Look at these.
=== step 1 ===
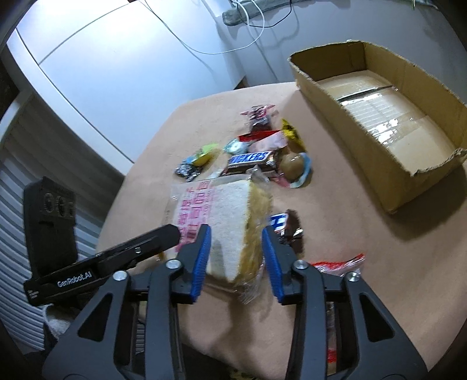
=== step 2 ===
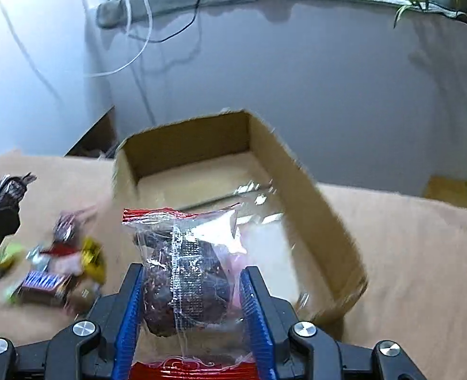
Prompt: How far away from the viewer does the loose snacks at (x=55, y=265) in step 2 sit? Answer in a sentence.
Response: The loose snacks at (x=55, y=265) in step 2 sits about 26.2 centimeters away.

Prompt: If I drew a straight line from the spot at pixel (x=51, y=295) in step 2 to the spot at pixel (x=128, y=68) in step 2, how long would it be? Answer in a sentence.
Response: My estimate is 67.4 centimeters.

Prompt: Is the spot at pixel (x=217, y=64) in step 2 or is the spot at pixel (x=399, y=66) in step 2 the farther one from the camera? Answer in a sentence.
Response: It would be the spot at pixel (x=217, y=64) in step 2.

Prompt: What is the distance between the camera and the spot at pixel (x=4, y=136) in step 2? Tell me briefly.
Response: 46.2 centimeters, roughly.

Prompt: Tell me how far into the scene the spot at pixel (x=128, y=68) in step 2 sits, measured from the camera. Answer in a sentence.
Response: Its depth is about 72.7 centimeters.

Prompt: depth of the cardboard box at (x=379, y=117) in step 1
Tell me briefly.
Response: Approximately 16.2 centimeters.

